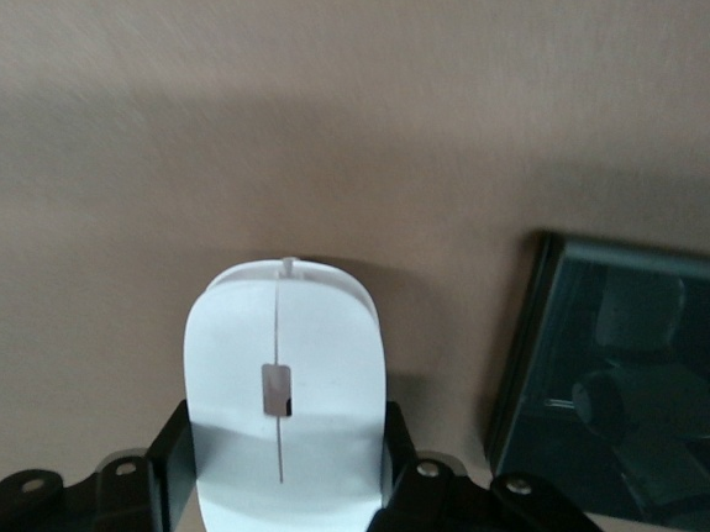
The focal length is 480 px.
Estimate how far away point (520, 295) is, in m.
0.141
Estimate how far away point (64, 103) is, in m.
0.140
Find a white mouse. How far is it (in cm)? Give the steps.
Position in the image: (285, 372)
Opposite edges: (188, 404), (384, 404)
Span in the image = 384 − 188 = 196 px
Actual span ≈ 5.6 cm
Distance = focal length × actual span / span in the image = 480 × 5.6 / 196 = 13.7 cm
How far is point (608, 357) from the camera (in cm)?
13.5
